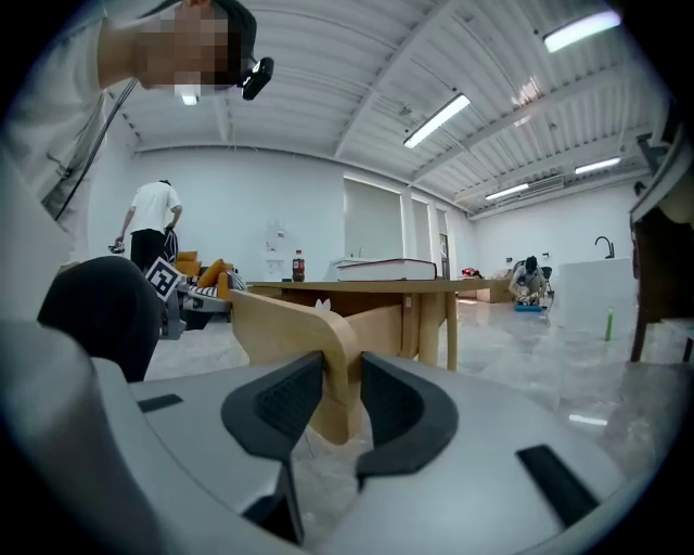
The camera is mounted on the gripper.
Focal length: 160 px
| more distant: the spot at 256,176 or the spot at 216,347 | the spot at 256,176 |
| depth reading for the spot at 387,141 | 2.45 m |
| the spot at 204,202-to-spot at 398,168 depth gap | 1.29 m |
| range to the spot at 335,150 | 2.61 m |
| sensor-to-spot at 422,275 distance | 0.39 m |
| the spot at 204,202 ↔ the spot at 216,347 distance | 2.30 m |
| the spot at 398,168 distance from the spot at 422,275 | 3.85 m |
